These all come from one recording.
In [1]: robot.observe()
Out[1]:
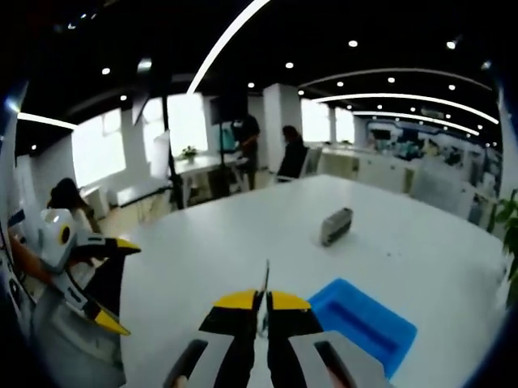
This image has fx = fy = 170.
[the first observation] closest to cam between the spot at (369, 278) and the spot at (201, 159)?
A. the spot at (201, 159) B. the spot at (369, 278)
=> B
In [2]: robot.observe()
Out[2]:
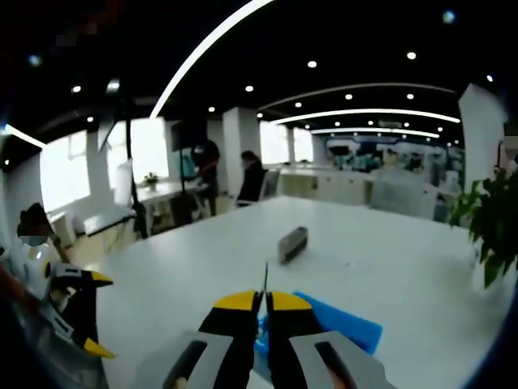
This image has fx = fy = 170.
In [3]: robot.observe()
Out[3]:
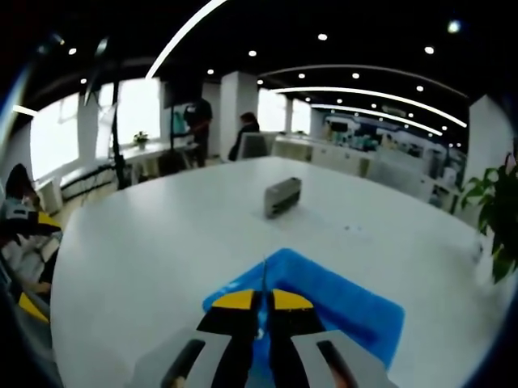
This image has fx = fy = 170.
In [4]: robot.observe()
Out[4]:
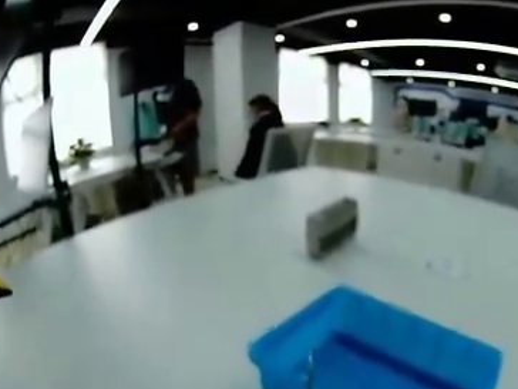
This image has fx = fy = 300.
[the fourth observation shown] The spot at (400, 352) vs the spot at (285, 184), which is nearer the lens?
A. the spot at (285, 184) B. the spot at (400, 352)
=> B
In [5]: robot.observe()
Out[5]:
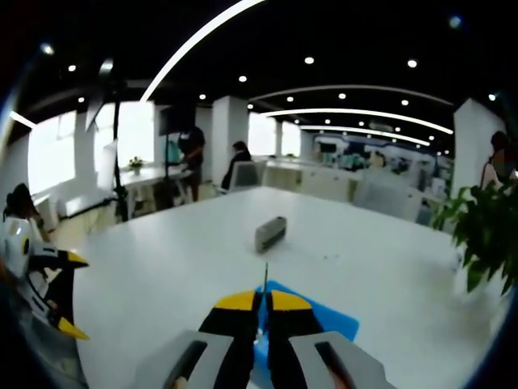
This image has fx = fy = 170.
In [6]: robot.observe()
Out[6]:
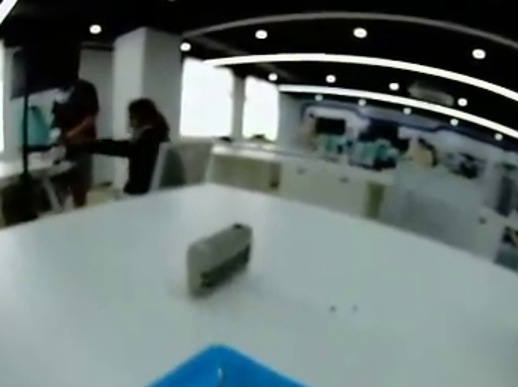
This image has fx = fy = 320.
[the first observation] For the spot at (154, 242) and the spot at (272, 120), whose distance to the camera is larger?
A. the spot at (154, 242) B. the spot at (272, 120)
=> B
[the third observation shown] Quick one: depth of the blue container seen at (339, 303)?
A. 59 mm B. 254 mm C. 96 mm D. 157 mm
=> D
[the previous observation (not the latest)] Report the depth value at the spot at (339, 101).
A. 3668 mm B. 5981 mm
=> A
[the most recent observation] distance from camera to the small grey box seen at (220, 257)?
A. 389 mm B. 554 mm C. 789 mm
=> A
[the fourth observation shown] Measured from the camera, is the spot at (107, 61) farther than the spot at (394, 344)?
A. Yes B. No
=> A
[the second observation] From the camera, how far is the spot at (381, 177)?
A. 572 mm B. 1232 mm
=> B
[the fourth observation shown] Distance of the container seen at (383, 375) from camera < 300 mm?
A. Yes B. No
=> A
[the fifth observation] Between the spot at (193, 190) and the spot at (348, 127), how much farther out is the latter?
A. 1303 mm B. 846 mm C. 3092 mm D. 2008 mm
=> D
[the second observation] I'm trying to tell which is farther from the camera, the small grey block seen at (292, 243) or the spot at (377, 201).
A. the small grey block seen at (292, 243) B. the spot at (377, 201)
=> B
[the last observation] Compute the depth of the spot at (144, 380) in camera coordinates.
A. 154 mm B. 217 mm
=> B
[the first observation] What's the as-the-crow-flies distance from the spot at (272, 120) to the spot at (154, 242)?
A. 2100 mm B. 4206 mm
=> B
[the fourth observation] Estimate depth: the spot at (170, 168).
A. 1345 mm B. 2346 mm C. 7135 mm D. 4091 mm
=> B
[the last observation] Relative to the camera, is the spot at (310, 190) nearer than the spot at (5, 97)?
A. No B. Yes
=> B
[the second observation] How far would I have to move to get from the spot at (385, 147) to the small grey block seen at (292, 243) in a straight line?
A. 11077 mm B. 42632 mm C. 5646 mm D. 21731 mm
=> C
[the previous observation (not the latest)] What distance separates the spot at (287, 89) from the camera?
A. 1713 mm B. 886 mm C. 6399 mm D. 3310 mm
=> D
